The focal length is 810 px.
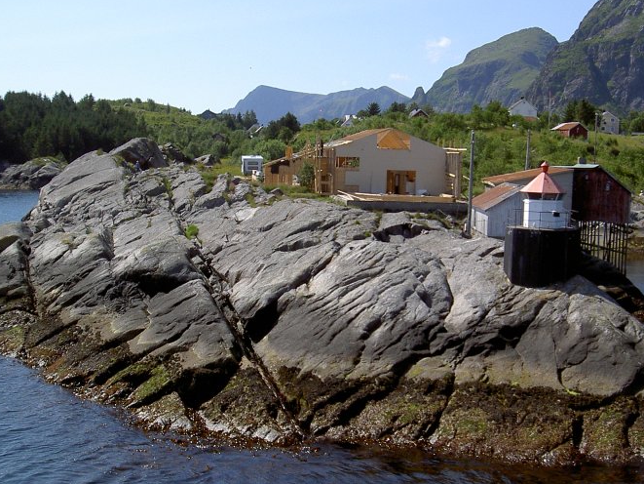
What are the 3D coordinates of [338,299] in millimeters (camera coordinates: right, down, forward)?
(671, 2300, 32390)

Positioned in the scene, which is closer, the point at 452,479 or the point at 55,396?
the point at 452,479

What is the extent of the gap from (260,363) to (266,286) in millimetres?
4363

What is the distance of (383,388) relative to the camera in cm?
2859

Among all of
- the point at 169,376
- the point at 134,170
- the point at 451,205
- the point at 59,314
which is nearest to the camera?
the point at 169,376

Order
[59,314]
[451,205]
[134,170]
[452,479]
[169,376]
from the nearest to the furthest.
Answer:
1. [452,479]
2. [169,376]
3. [59,314]
4. [451,205]
5. [134,170]

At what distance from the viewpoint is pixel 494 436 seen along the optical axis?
26.3 m

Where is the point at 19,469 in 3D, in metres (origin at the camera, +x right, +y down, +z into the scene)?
(-9.34, 7.04, 24.96)

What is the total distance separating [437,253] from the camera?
3608 centimetres

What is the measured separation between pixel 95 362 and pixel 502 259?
686 inches

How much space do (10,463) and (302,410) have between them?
9.66 m

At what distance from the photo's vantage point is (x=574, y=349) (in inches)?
1121

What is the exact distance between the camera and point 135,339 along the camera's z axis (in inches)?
1332

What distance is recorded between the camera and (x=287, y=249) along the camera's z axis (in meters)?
37.8

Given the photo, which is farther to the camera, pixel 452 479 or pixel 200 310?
pixel 200 310

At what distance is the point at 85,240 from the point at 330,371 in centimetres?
2150

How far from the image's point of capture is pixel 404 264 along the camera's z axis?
3358 cm

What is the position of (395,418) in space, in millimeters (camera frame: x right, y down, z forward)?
(2529, 6086, 27577)

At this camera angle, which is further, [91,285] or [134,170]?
[134,170]

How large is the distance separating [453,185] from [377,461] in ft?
108

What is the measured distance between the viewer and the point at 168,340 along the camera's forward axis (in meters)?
32.8

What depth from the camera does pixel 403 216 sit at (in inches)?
1657

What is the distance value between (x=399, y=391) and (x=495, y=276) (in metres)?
6.93
